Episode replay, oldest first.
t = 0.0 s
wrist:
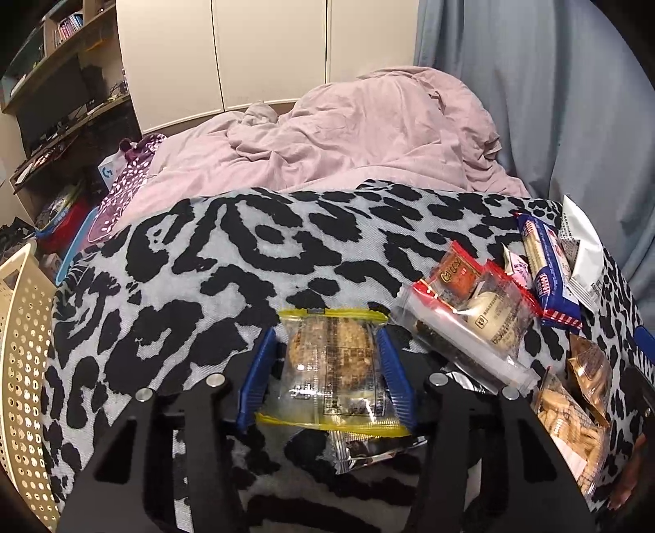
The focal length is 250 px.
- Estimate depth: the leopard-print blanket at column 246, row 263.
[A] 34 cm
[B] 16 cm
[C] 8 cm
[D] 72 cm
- [B]
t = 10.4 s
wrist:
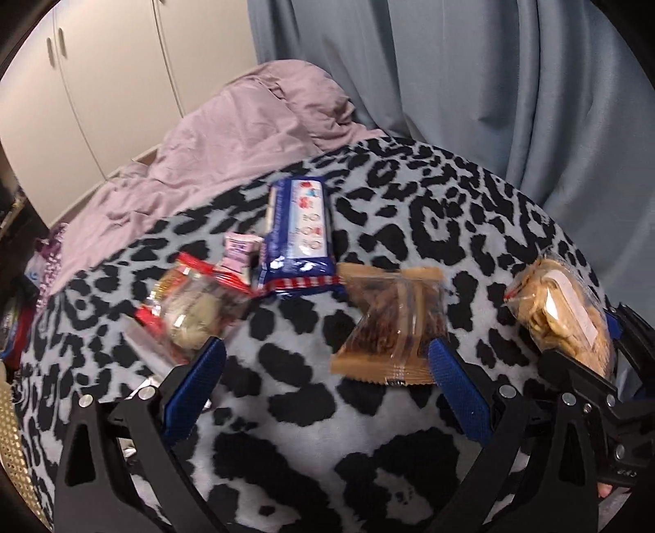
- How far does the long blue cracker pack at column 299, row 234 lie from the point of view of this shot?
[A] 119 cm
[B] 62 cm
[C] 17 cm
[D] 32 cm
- [C]
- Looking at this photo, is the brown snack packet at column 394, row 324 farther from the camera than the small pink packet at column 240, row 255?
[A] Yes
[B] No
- [B]
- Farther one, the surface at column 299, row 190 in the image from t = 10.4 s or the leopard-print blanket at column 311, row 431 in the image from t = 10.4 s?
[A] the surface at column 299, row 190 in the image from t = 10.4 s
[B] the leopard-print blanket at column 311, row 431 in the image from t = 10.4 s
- [A]
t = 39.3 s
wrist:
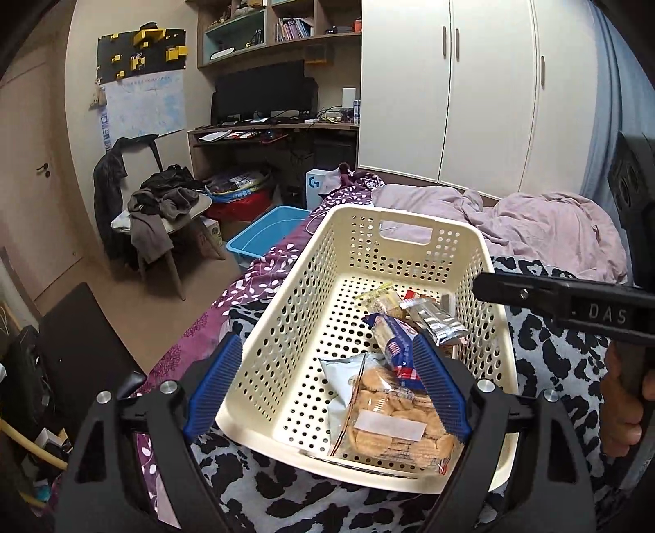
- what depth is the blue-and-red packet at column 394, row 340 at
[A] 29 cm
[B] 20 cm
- [B]
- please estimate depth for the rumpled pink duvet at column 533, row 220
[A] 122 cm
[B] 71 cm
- [B]
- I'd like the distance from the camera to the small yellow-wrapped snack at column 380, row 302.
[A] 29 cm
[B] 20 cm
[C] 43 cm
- [A]
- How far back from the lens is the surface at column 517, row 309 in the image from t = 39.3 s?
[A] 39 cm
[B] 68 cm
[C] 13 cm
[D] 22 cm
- [D]
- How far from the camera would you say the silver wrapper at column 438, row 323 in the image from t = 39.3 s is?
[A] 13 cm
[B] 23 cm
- [B]
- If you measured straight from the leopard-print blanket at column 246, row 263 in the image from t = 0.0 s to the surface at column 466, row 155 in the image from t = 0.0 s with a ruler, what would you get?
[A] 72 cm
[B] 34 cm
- [A]
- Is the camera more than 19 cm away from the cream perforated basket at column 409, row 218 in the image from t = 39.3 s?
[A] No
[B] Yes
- [B]
